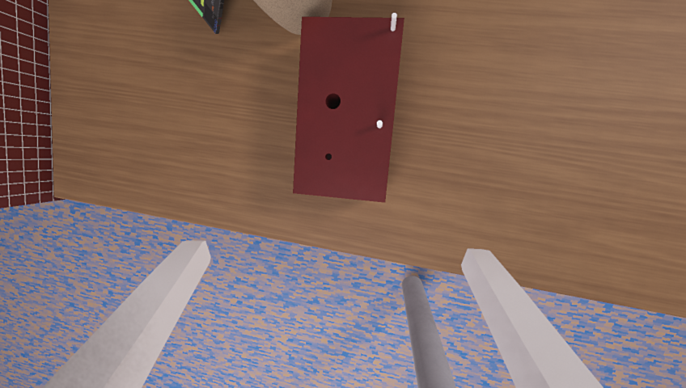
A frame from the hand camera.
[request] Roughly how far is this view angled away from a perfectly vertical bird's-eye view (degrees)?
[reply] About 11 degrees
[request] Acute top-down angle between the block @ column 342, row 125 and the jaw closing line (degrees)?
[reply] About 88 degrees
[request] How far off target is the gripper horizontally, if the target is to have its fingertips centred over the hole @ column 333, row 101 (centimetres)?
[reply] About 11 cm
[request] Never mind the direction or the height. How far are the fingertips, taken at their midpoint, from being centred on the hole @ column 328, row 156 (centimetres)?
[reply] About 6 cm
